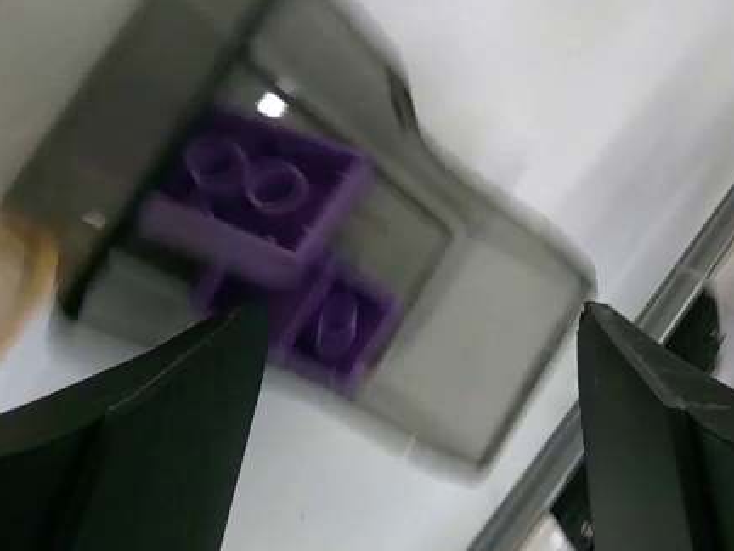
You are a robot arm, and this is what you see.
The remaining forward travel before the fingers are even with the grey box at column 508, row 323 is 9.5 centimeters.
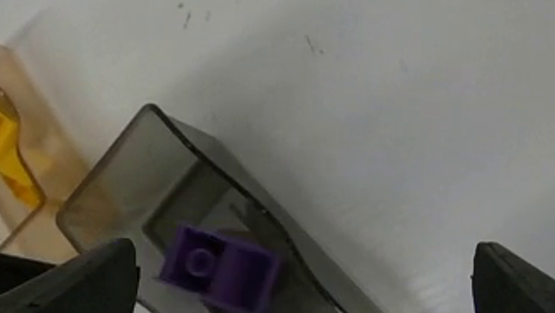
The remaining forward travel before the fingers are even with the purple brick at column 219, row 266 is 9.4 centimeters.
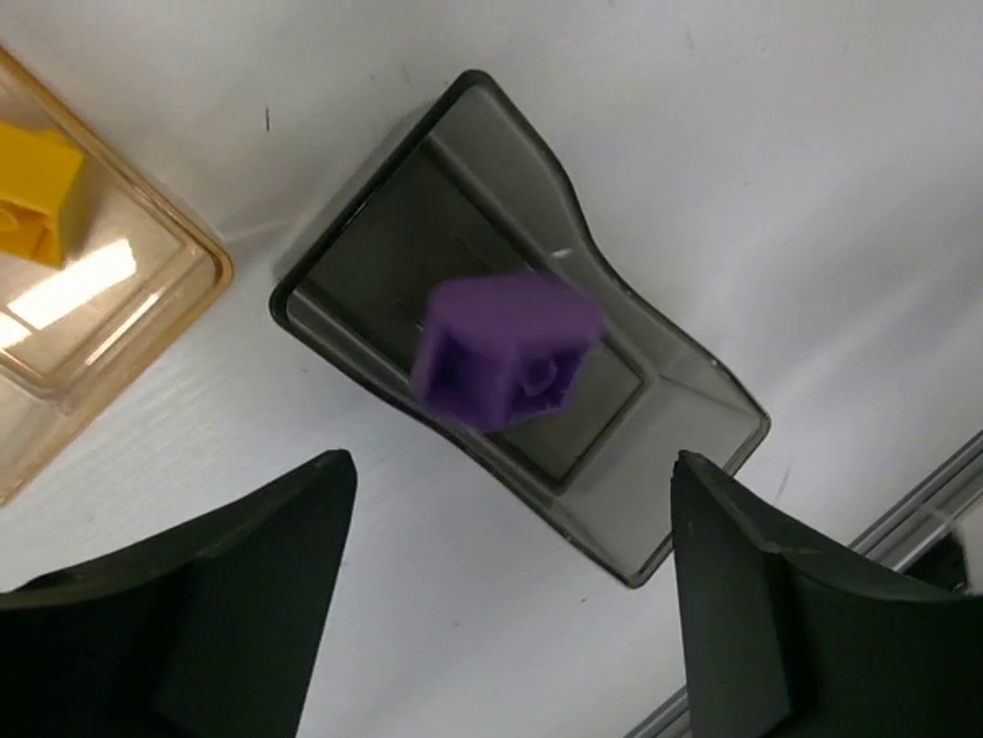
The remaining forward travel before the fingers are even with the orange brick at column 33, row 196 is 4.8 centimeters.
